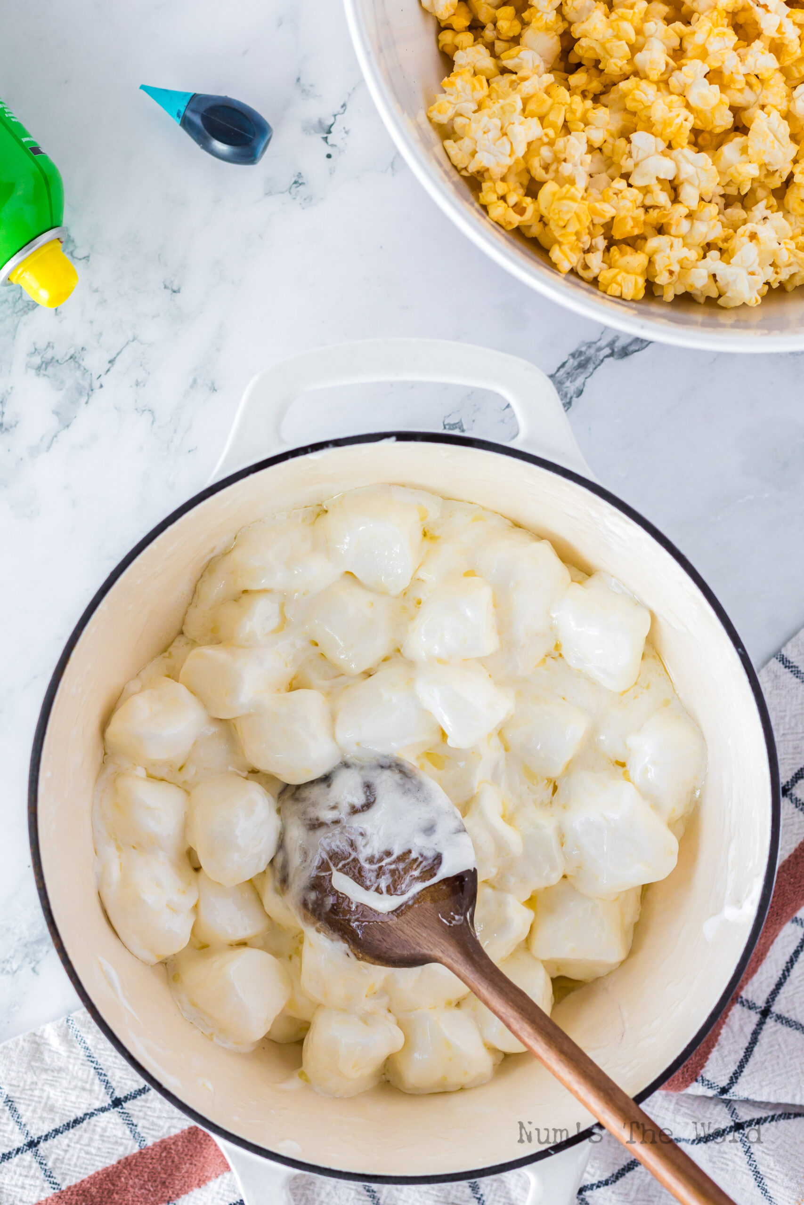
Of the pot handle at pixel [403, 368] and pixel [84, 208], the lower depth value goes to the pot handle at pixel [403, 368].
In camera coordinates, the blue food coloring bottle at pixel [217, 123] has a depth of 0.542 metres.
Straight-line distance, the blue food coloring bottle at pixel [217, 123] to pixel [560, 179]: 0.147 metres.
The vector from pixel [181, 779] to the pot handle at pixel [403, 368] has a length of 0.188 metres.
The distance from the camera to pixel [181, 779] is 0.528 metres.
